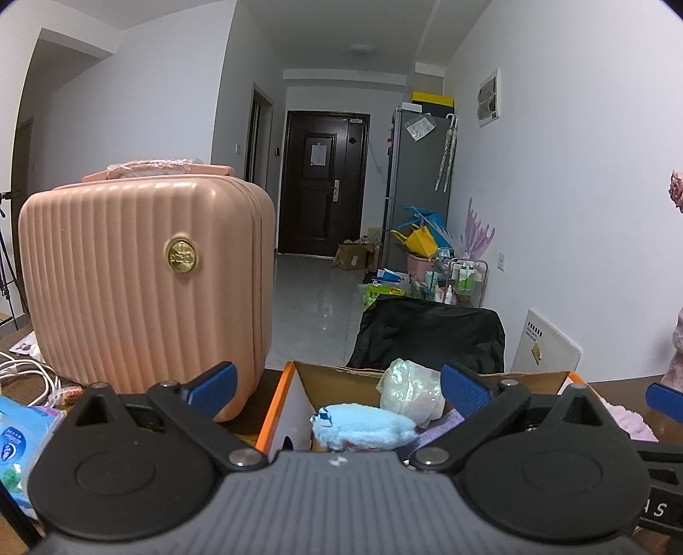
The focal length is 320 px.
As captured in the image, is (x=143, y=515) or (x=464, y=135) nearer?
(x=143, y=515)

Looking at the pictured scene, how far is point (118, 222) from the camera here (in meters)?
0.21

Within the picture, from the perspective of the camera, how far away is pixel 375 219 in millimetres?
4438

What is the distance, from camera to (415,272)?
2.48m

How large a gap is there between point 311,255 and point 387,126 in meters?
2.16

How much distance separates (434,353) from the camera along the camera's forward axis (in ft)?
3.31

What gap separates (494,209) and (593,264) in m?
0.95

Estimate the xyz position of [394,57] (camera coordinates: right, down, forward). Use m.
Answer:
(0.633, -2.663, 3.003)

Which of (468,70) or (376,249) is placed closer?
(468,70)

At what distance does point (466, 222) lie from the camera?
216.7 centimetres

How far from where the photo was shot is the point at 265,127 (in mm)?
3428

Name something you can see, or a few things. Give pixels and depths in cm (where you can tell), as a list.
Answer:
- pink ribbed suitcase (145, 281): 22.8 cm
- fluffy light-blue plush (366, 426): 22.2 cm
- open cardboard box (342, 377): 30.1 cm
- blue tissue pack (22, 439)

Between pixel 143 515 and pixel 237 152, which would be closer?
pixel 143 515

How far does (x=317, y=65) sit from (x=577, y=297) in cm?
405.2

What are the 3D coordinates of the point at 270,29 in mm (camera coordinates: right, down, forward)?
(-708, -2628, 2433)

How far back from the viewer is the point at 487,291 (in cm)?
170.7

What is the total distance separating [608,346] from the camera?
70.2 centimetres

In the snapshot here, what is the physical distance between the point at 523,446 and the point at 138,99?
314.3cm
